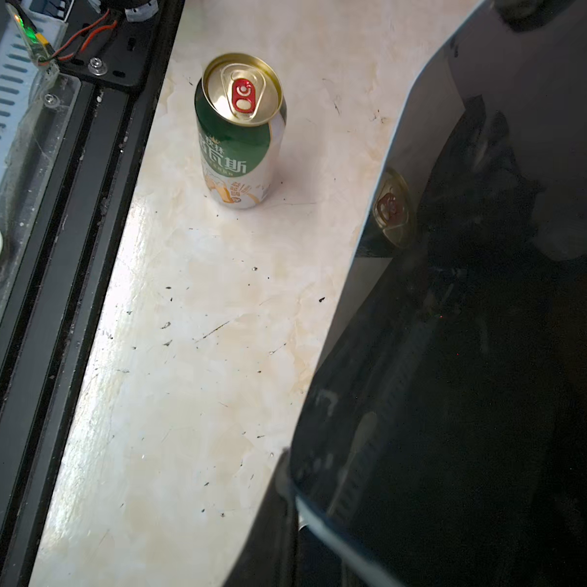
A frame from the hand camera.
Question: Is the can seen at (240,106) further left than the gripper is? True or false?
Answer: True.

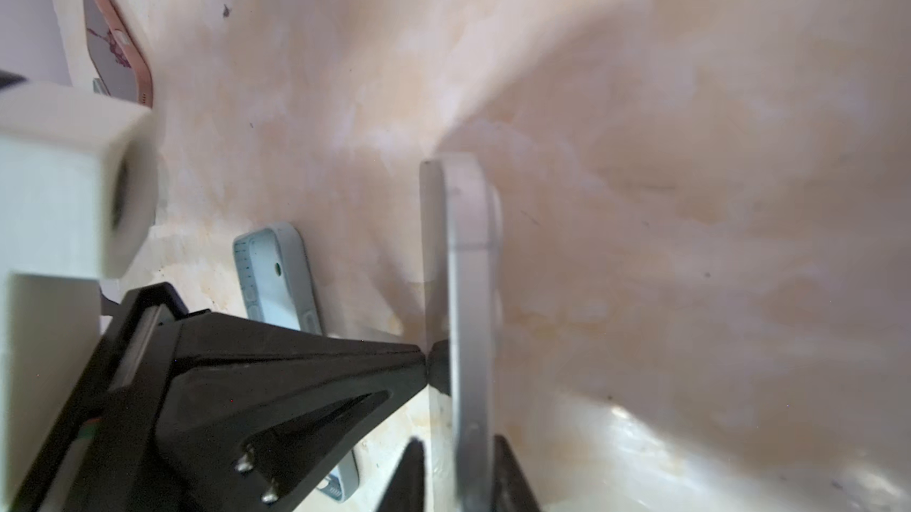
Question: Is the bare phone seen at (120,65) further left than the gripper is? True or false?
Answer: True.

